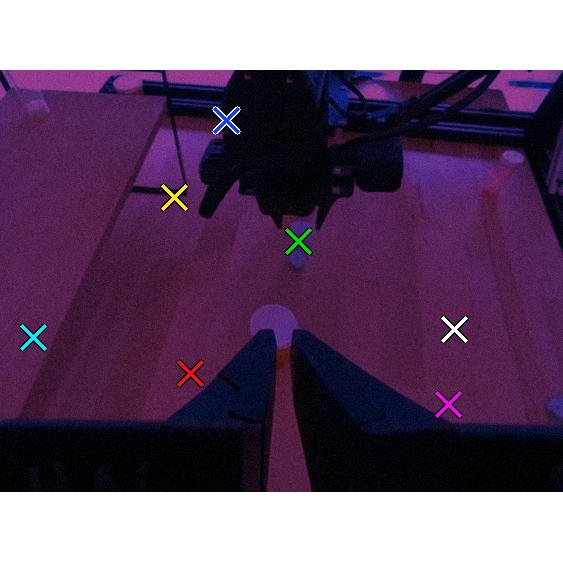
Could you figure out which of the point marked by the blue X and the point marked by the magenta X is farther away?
It's the point marked by the magenta X.
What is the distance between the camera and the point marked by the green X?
0.441 m from the camera.
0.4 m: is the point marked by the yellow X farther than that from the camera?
Yes
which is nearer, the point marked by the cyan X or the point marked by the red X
The point marked by the cyan X.
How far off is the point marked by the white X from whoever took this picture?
0.446 m or so.
